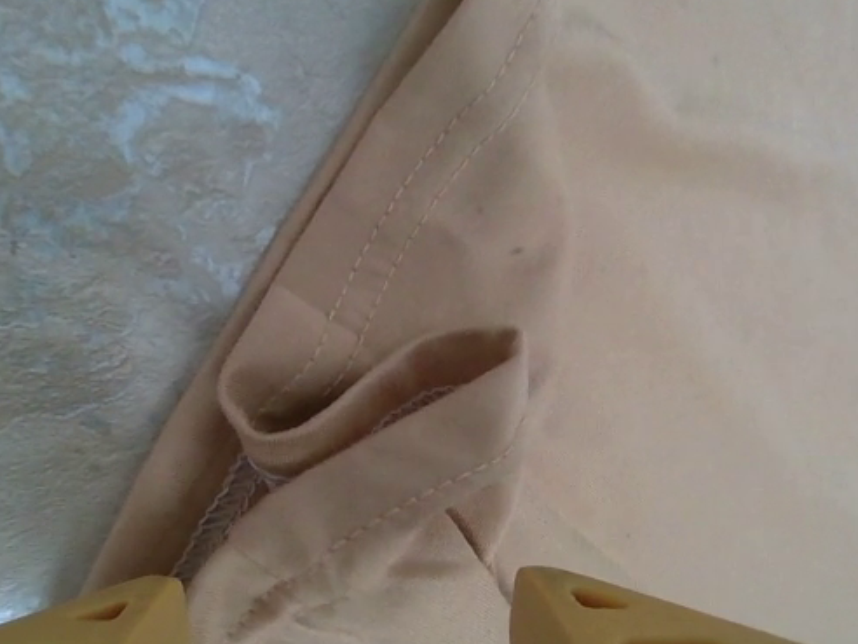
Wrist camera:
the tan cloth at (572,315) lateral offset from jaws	4.7 cm right.
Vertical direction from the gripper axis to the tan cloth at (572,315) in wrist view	Up.
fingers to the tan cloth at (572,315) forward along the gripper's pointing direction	6.0 cm.
